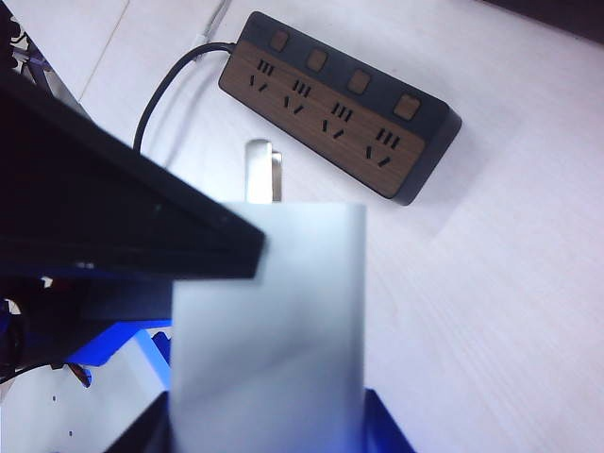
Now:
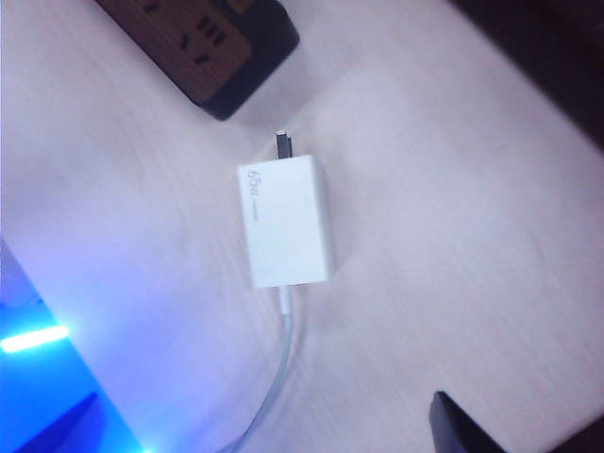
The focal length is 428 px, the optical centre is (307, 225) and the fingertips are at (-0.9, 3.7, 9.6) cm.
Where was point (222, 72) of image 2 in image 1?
[402, 167]
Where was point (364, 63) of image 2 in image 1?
[529, 126]
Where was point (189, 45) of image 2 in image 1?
[372, 154]
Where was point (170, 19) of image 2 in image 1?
[354, 138]
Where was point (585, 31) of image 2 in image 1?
out of view
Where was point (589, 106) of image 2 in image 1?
out of view
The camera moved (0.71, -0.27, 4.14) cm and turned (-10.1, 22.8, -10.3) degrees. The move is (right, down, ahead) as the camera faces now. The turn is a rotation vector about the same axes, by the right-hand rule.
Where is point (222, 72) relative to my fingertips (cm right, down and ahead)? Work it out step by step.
Match in image 1: (402, 167)
Lens distortion: small
With the camera's turn undone = (402, 167) rotated by (10.1, -22.8, 10.3) degrees = (246, 91)
Parallax in x = 246 − 222 = 24 px
Pixels from centre = 246 − 307 = -61 px
Depth = (focal length × move right − pixels from centre × move ahead) ÷ parallax = (428 × 0.71 − (-61) × 4.14) ÷ 24 = (303.88 − (-252.54)) ÷ 24 = 556.42 ÷ 24 = 23.2 cm
Right of the camera = (x − centre x) × depth ÷ focal length = (222 − 307) × 23.2 ÷ 428 = -4.6 cm
Down from the camera = (y − centre y) × depth ÷ focal length = (72 − 225) × 23.2 ÷ 428 = -8.3 cm
Offset = (right, down, depth) − fingertips = (-4.6, -8.3, 23.2) − (-0.9, 3.7, 9.6) = (-3.7, -12.0, 13.6) cm
Between the fingers? no
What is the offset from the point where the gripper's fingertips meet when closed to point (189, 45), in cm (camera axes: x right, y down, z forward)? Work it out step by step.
Match in image 1: (372, 154)
Lens distortion: small
With the camera's turn undone = (372, 154) rotated by (10.1, -22.8, 10.3) degrees = (218, 69)
Parallax in x = 218 − 189 = 29 px
Pixels from centre = 218 − 307 = -89 px
Depth = (focal length × move right − pixels from centre × move ahead) ÷ parallax = (428 × 0.71 − (-89) × 4.14) ÷ 29 = (303.88 − (-368.46)) ÷ 29 = 672.34 ÷ 29 = 23.2 cm
Right of the camera = (x − centre x) × depth ÷ focal length = (189 − 307) × 23.2 ÷ 428 = -6.4 cm
Down from the camera = (y − centre y) × depth ÷ focal length = (45 − 225) × 23.2 ÷ 428 = -9.8 cm
Offset = (right, down, depth) − fingertips = (-6.4, -9.8, 23.2) − (-0.9, 3.7, 9.6) = (-5.5, -13.5, 13.6) cm
Between the fingers? no
